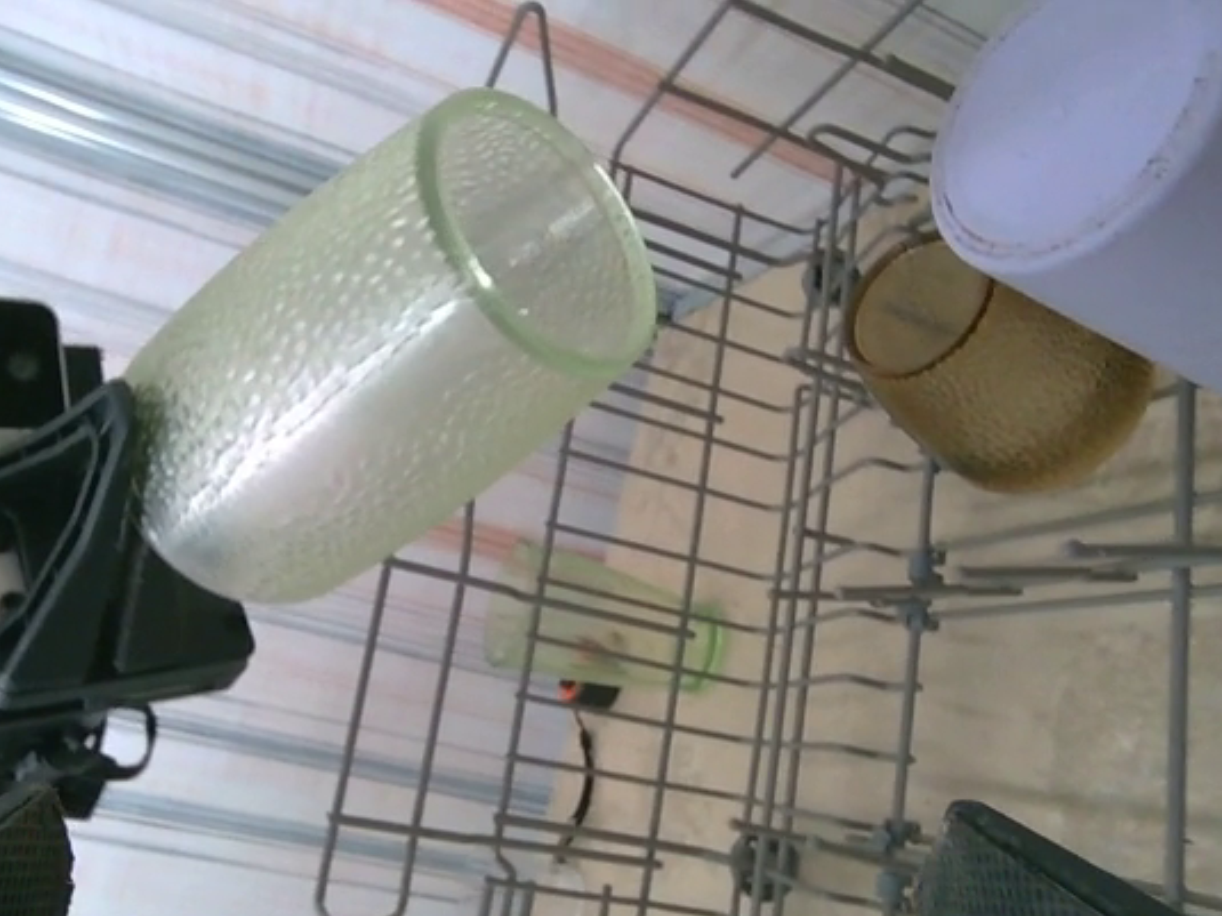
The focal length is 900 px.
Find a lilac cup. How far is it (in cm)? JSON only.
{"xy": [1088, 156], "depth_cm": 16.5}
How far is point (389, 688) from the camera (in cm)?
81.8
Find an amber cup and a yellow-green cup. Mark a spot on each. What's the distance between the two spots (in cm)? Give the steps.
Amber cup: pixel (997, 384), depth ≈ 26.6 cm
Yellow-green cup: pixel (380, 339), depth ≈ 16.0 cm
Difference across the image ≈ 17.1 cm
Depth difference = 26.6 − 16.0 = 10.6 cm
Distance = √(difference across the image² + depth difference²) = √(17.1² + 10.6²) = 20.1 cm
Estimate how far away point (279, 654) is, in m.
0.79
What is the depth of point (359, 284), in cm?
16.0
